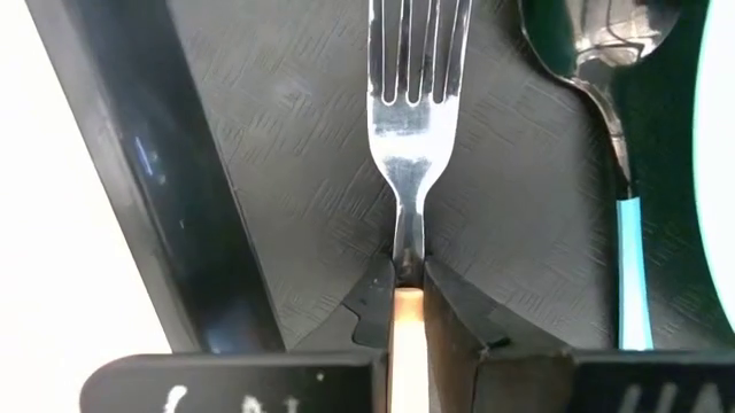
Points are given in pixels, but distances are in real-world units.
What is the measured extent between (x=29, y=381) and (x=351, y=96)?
0.15 m

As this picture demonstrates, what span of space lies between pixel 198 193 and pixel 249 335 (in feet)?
0.16

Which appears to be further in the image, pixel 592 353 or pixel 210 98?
pixel 210 98

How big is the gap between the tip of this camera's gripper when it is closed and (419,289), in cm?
1.0

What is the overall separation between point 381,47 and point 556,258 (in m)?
0.08

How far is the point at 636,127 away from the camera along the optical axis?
9.5cm

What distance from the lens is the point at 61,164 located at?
11.2 centimetres

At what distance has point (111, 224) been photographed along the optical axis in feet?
0.39

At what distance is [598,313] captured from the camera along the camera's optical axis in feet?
0.37

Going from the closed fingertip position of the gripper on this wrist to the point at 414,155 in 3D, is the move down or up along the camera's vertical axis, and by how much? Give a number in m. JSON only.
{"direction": "up", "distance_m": 0.034}

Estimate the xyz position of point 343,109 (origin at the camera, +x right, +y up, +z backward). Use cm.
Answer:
(-0.7, 2.7, -10.0)

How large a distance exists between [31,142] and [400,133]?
0.356 ft

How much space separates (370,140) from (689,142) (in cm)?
8.1

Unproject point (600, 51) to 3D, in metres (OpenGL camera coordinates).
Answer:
(0.056, 0.039, -0.089)

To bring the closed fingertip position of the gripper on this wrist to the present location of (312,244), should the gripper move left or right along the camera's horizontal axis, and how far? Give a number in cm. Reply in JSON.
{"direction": "left", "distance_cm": 2.7}

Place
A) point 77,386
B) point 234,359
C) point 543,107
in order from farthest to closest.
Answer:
point 77,386, point 543,107, point 234,359

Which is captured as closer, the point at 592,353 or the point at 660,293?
the point at 592,353

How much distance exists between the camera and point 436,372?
82mm

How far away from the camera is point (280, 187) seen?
4.20 inches

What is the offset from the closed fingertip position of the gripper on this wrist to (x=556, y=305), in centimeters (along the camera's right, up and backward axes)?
(4.6, -1.0, -0.2)

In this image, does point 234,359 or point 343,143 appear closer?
point 234,359

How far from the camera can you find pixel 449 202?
0.11 meters

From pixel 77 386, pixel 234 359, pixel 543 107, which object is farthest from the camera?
pixel 77 386

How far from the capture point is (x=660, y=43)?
0.09 metres

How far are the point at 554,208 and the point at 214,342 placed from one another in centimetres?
11.2

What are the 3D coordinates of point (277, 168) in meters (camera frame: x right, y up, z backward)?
(-0.026, 0.012, -0.105)

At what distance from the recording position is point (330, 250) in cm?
11.1
